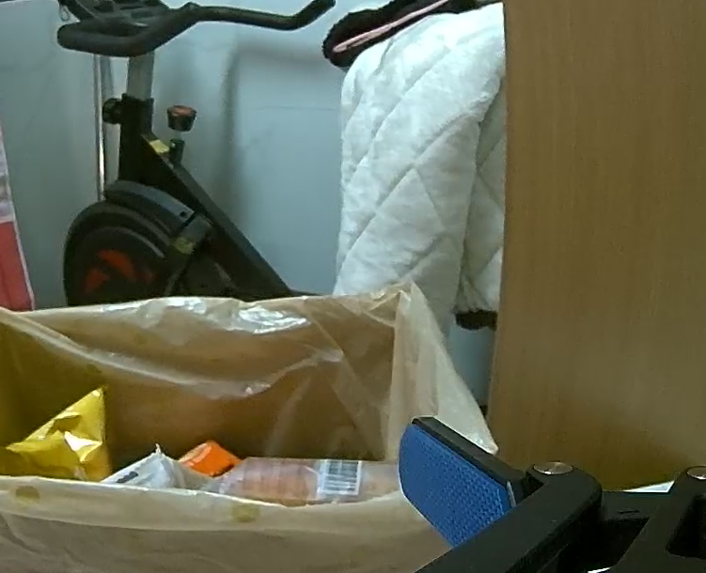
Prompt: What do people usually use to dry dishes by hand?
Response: A dish towel

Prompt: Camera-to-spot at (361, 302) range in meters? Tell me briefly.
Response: Roughly 0.453 meters from the viewpoint.

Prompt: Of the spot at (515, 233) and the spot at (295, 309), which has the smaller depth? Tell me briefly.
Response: The spot at (295, 309), I think.

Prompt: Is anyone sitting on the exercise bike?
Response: No, nobody is on the exercise bike.

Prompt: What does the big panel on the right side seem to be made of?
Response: It seems to be made of wood or a wood-look board.

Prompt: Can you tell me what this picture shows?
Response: It shows a plastic-lined bin holding wrappers and packaging, with an exercise bike, a white quilted garment and a wooden panel behind it, and a black gripper with a blue pad in front.

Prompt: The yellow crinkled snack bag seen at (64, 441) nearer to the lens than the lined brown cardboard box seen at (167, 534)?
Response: no

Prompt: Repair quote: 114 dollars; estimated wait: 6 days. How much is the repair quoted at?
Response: 114 dollars

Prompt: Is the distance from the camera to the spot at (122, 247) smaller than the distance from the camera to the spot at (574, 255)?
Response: no

